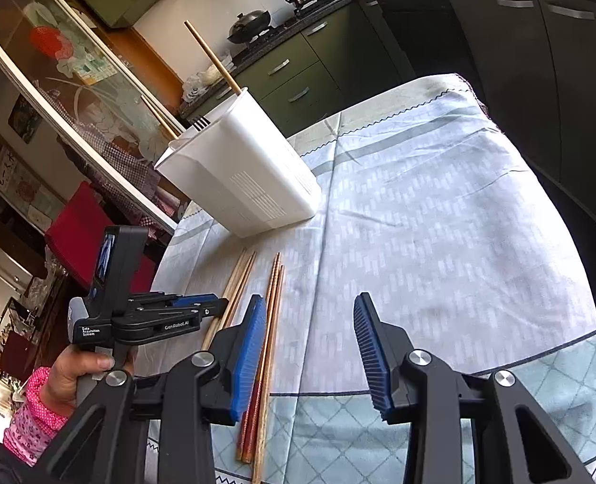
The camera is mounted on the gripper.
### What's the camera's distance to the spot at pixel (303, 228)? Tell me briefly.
It's about 33.5 cm away.

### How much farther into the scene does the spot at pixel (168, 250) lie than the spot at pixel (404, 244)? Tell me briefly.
Roughly 31.4 cm.

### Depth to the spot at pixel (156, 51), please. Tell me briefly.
The camera is 167.7 cm from the spot at pixel (156, 51).

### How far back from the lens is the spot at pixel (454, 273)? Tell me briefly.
Estimated at 19.7 cm.

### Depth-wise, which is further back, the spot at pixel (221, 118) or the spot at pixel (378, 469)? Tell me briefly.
The spot at pixel (221, 118) is farther.

